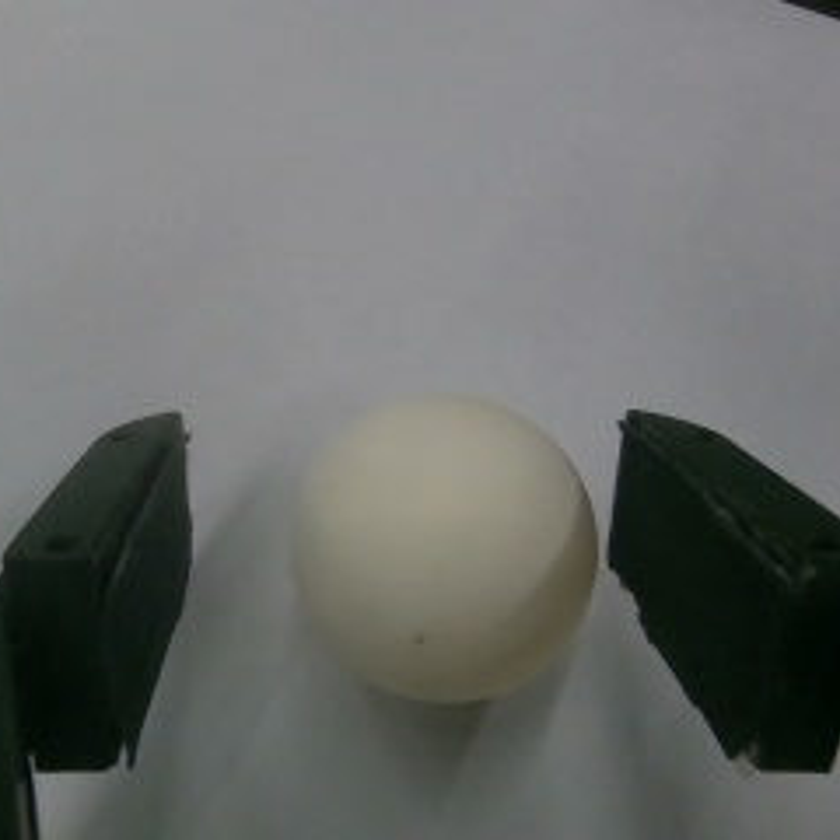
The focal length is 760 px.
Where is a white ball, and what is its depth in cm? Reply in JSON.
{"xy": [446, 544], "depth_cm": 8.6}
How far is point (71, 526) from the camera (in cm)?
7.0
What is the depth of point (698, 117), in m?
0.222
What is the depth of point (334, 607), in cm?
9.1
